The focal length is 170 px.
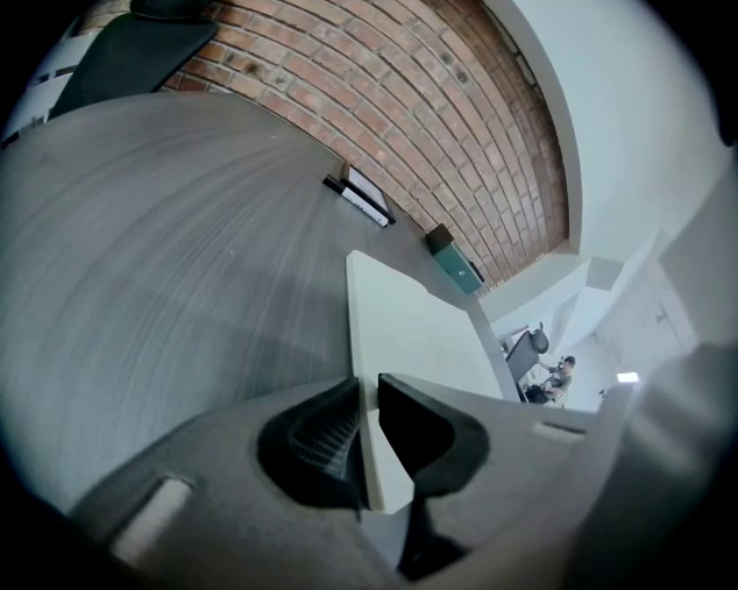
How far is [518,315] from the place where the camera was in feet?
3.10

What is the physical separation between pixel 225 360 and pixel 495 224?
931 mm

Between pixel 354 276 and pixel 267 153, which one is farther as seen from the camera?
pixel 267 153

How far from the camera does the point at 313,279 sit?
0.438 feet

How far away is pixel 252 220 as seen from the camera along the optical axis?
118 millimetres

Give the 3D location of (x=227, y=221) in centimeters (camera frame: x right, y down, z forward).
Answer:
(-10.2, -5.3, 10.1)

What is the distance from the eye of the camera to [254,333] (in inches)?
3.25

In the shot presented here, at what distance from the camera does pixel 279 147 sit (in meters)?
0.22

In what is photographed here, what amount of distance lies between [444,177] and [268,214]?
23.99 inches

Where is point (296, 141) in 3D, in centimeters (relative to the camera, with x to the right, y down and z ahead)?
(-15.9, -33.5, 29.3)

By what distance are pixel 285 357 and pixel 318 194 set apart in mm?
219

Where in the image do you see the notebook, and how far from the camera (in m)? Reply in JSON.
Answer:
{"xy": [412, 325], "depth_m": 0.183}

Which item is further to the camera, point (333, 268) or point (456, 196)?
point (456, 196)

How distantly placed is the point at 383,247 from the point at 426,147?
443 millimetres

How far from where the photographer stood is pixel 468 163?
46.7 cm

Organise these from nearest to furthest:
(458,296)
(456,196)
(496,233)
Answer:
(458,296) → (456,196) → (496,233)

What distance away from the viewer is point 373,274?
18.6cm

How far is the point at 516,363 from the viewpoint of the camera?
3.684 feet
